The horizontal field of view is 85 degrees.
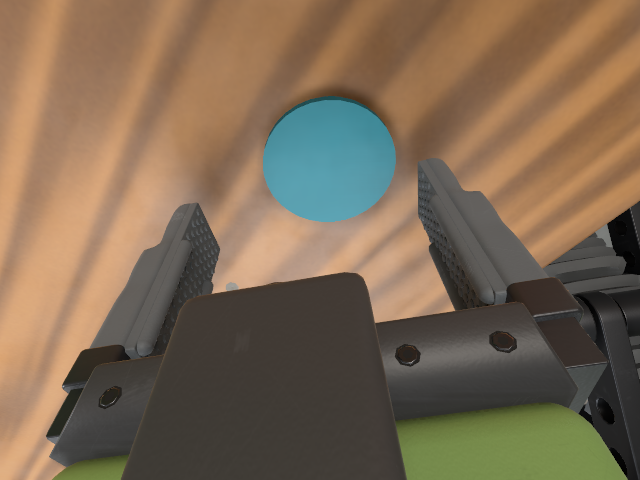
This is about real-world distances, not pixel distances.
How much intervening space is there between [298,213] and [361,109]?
5.7 centimetres

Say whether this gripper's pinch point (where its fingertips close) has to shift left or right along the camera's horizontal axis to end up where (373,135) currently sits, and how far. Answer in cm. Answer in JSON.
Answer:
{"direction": "right", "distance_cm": 2.7}

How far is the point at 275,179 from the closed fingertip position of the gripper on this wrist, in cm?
2.2

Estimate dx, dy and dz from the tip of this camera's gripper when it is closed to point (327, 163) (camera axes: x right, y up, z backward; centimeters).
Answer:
(0.7, 2.0, 0.1)

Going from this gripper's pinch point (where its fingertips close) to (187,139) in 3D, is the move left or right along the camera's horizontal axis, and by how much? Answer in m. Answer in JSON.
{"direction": "left", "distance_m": 0.054}

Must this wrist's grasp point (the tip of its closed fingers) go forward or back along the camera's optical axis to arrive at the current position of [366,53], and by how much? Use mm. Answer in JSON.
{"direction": "back", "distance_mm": 24}

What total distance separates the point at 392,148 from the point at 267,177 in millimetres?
57

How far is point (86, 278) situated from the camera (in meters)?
0.201

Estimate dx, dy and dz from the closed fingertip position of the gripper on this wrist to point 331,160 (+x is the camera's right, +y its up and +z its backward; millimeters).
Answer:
(9, 21, 2)

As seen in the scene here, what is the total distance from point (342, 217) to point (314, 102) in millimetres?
58

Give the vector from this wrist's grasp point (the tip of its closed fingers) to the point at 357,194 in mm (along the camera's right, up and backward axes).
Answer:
(22, 8, -10)

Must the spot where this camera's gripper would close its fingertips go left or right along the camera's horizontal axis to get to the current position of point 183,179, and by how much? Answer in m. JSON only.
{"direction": "left", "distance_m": 0.060}

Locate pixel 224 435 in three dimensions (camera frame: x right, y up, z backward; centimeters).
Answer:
(-1.1, -2.2, -4.0)

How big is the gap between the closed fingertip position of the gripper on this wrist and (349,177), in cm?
2.3

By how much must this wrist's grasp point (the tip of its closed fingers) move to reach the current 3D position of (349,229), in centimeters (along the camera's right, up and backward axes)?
(2.0, -0.9, -2.9)

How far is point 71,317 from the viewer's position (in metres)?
0.221

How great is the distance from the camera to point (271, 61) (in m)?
0.134

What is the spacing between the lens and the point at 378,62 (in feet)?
0.447

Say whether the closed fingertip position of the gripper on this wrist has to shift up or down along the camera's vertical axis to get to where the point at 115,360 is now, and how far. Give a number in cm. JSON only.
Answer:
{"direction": "down", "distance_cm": 4.6}

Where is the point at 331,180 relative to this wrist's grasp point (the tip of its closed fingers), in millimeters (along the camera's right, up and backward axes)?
(9, 13, -5)
